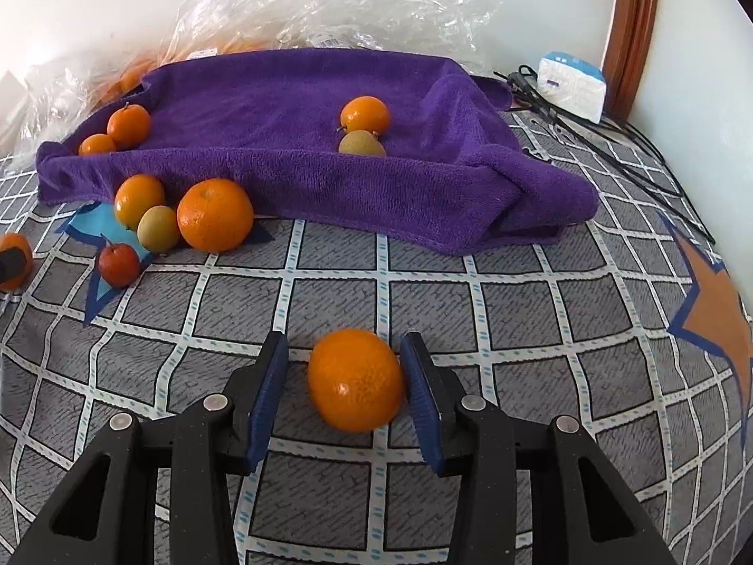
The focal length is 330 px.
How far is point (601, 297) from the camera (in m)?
0.126
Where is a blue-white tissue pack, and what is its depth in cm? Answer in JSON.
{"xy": [570, 83], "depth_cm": 26.9}
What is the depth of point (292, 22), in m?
0.338
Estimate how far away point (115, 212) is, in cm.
15.5
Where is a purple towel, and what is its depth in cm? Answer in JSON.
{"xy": [456, 185], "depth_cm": 13.6}
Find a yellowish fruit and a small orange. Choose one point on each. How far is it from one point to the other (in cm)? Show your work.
Yellowish fruit: at (157, 226), depth ≈ 14.9 cm
Small orange: at (356, 388), depth ≈ 9.1 cm
Difference across the image ≈ 11.5 cm
Depth difference = 14.9 - 9.1 = 5.8 cm
Straight-line distance = √(difference across the image² + depth difference²) = √(11.5² + 5.8²) = 12.9 cm
